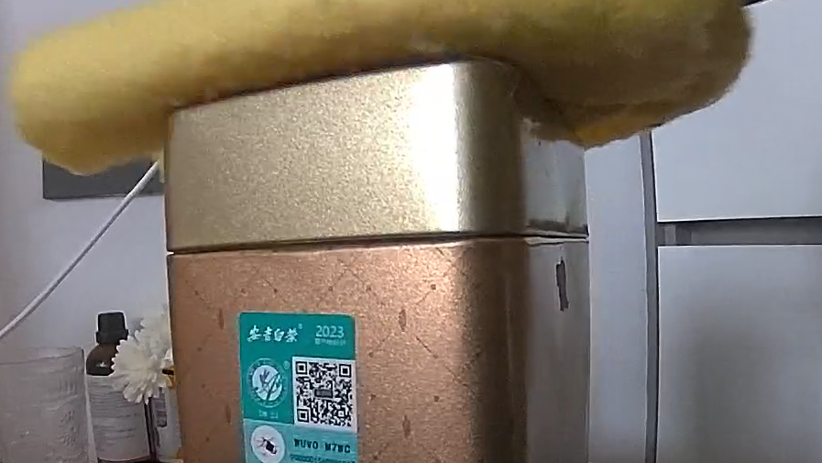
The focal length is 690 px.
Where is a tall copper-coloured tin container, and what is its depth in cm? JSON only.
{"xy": [386, 396], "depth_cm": 10.6}
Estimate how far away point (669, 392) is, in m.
0.864
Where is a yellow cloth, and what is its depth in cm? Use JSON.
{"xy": [377, 20], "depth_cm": 10.1}
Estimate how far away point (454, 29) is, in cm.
10.0
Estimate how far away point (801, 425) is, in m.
0.705
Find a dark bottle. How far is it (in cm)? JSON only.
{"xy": [114, 396], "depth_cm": 53.5}
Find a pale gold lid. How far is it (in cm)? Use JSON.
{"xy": [350, 159], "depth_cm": 10.4}
